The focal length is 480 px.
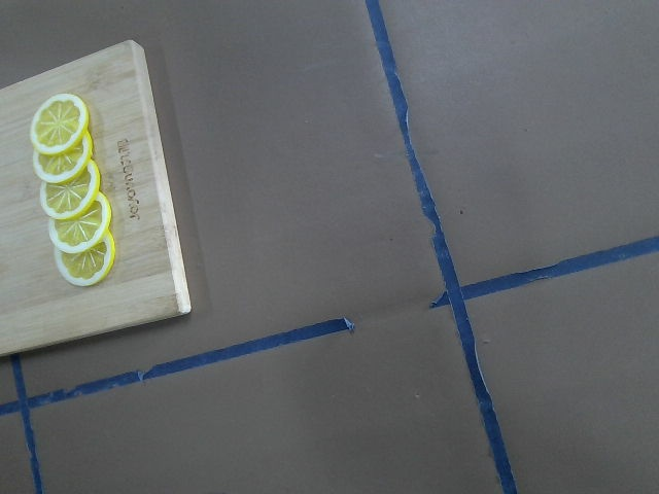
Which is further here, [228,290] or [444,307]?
[228,290]

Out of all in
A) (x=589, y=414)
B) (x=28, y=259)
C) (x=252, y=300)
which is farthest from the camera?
(x=28, y=259)

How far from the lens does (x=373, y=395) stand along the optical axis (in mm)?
360

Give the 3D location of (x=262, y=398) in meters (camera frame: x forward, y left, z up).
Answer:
(0.381, 0.055, -0.123)

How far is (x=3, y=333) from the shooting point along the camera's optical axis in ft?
1.392

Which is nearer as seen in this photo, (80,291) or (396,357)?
(396,357)

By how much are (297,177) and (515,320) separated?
0.647ft

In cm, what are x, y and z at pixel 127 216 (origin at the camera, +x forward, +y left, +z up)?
(40.1, 17.1, 2.4)

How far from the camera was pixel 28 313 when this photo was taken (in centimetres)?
41.9

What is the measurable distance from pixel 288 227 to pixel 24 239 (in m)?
0.244

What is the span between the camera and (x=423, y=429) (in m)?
0.350

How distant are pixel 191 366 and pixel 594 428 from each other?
0.306 meters

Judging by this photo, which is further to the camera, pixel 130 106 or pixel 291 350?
pixel 130 106

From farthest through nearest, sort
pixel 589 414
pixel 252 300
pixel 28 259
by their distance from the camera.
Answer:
pixel 28 259, pixel 252 300, pixel 589 414

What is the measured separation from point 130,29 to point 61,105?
3.62 inches

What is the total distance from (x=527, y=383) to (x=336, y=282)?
155 mm

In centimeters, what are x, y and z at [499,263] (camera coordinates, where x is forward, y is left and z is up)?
(34.4, -12.2, -1.3)

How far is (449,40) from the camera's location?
361 millimetres

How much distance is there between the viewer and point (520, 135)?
345mm

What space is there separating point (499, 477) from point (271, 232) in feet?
0.812

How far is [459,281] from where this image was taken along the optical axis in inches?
13.78

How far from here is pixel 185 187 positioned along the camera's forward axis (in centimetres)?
40.7

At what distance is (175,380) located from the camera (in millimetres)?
399
